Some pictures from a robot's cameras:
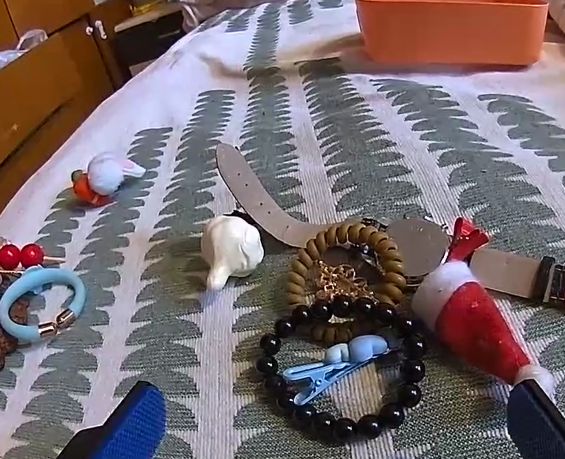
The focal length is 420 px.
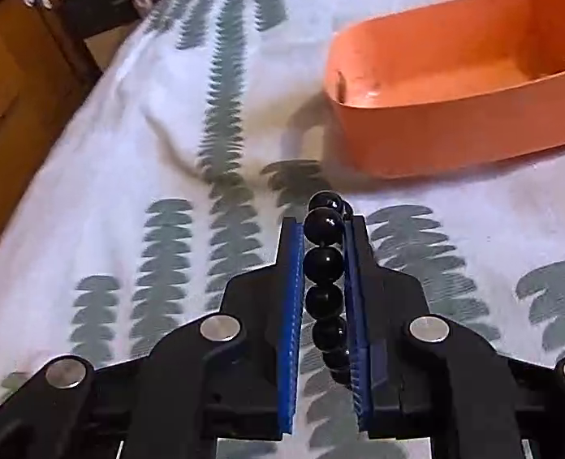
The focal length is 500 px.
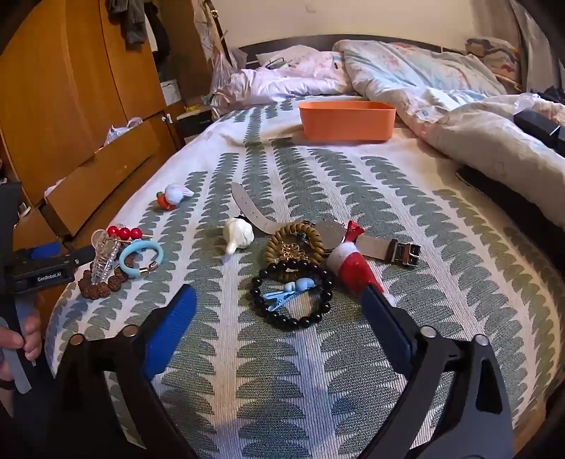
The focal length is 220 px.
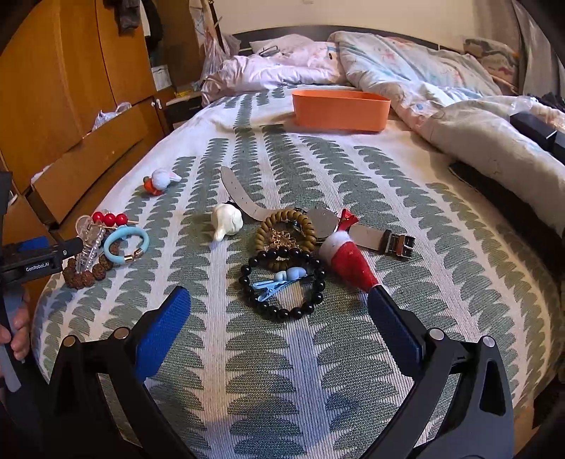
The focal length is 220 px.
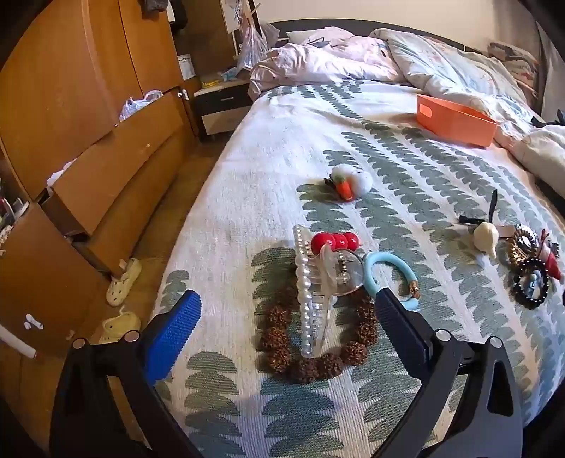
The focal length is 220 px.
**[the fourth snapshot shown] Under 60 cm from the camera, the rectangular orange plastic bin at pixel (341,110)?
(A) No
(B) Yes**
(B)

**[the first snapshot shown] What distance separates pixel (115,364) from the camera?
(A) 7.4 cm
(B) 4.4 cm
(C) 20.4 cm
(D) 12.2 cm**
(C)

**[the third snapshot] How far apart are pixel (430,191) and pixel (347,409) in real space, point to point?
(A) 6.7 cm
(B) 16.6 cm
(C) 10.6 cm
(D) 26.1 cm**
(D)

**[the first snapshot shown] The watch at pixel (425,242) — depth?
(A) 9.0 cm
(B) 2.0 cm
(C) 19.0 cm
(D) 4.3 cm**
(C)

